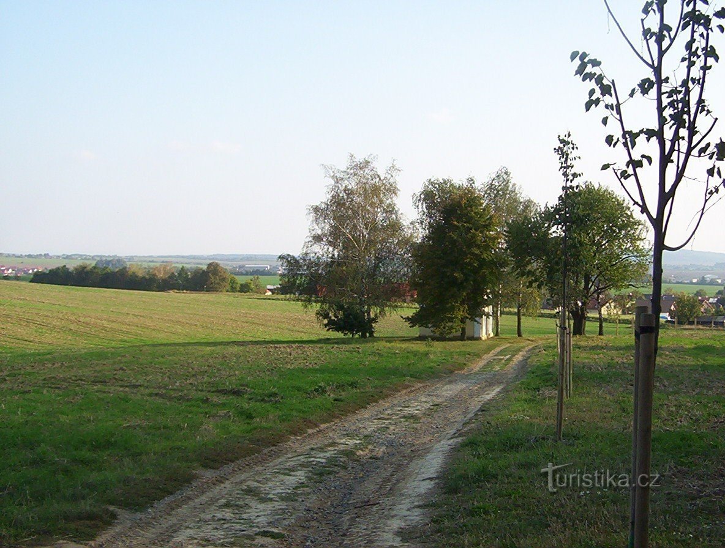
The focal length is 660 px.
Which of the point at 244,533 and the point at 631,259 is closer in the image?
the point at 244,533

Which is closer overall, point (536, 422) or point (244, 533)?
point (244, 533)

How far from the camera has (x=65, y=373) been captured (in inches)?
924

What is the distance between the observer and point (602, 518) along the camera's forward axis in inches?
276

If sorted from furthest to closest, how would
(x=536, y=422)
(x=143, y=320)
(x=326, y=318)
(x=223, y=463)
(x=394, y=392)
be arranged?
(x=143, y=320)
(x=326, y=318)
(x=394, y=392)
(x=536, y=422)
(x=223, y=463)

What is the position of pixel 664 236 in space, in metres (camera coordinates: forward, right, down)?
(5.67, 2.59, -0.32)

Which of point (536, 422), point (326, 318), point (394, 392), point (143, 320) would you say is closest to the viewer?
point (536, 422)

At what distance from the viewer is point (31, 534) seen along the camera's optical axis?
23.7 feet

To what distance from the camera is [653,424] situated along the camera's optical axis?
12289 millimetres

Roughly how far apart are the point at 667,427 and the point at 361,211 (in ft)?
122

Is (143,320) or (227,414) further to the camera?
(143,320)

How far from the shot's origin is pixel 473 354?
35312 millimetres

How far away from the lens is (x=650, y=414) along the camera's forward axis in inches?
197

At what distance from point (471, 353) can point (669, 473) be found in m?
26.7

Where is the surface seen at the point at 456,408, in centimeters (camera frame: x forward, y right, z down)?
(1788, 255, 366)

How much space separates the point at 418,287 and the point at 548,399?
29.4m

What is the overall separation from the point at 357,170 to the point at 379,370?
26.9 metres

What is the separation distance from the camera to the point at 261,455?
11836 mm

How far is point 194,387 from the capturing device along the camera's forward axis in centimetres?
1936

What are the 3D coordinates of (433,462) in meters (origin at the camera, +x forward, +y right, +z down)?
(11.26, 1.21, 3.22)

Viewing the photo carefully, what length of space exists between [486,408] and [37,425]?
1045 cm

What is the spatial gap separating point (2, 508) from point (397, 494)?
5099 mm

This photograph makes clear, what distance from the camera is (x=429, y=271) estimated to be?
149 feet
